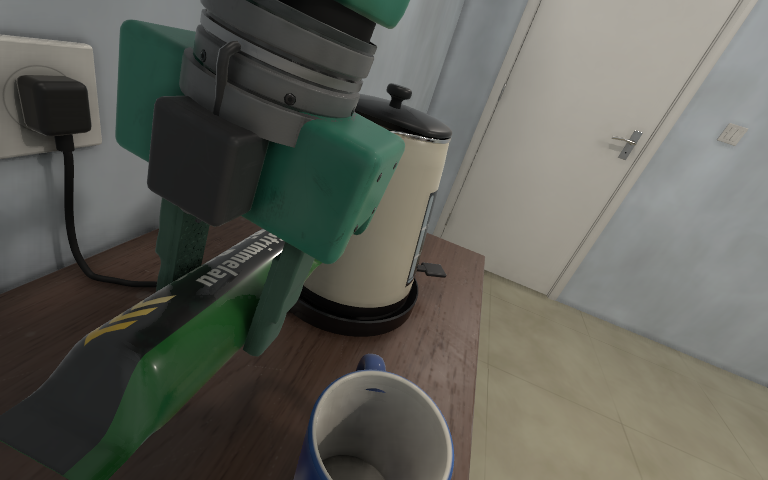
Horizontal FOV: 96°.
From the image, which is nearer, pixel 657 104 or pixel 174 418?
pixel 174 418

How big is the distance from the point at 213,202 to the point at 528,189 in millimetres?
2153

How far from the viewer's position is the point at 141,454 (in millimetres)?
225

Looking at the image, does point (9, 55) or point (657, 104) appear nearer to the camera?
point (9, 55)

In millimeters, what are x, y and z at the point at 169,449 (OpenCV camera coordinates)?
(-144, 141, 232)

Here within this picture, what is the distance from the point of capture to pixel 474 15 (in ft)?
5.859

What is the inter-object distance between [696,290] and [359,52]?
2.626 meters

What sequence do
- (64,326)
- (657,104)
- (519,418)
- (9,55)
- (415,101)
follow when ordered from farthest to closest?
(657,104) > (415,101) > (519,418) > (64,326) > (9,55)

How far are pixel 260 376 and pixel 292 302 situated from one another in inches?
5.76

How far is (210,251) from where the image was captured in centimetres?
42.1

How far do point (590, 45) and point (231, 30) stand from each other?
211.3 cm

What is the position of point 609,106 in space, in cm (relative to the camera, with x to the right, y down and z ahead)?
(115.9, -68.6, 177.6)

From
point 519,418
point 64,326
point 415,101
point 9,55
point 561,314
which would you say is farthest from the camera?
point 561,314

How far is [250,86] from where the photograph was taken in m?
0.114

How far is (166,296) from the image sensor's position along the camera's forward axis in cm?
16.6

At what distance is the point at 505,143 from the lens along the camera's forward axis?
1985mm

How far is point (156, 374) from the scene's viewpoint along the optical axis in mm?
140

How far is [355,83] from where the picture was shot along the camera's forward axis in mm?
132

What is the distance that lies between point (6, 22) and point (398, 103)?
0.285 m

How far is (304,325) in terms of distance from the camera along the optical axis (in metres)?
0.362

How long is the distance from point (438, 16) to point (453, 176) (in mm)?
931

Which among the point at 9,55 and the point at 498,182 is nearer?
the point at 9,55

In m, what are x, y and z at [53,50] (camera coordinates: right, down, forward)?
(-0.248, -0.142, 0.259)
